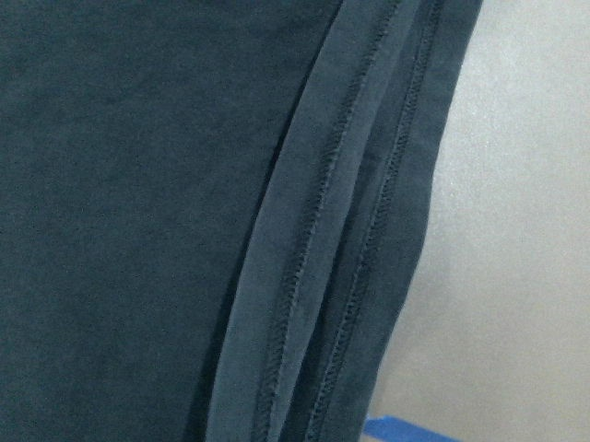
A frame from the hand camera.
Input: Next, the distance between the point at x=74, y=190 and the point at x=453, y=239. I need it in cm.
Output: ~15.4 cm
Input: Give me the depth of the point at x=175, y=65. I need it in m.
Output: ~0.177 m
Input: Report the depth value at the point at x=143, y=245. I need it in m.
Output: ~0.163 m
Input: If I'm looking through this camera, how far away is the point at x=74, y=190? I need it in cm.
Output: ~16.4 cm
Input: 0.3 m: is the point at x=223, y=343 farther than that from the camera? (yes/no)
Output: No
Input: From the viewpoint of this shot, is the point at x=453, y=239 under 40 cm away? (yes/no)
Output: Yes
